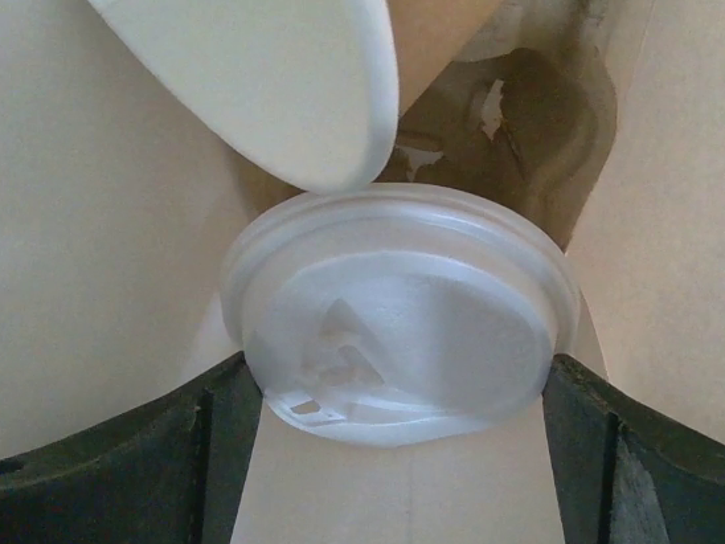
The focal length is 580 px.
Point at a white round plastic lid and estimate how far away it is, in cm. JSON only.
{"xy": [402, 299], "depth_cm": 12.2}
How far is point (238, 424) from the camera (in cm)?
12.3
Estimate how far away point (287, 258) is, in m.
0.120
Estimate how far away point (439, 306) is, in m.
0.123
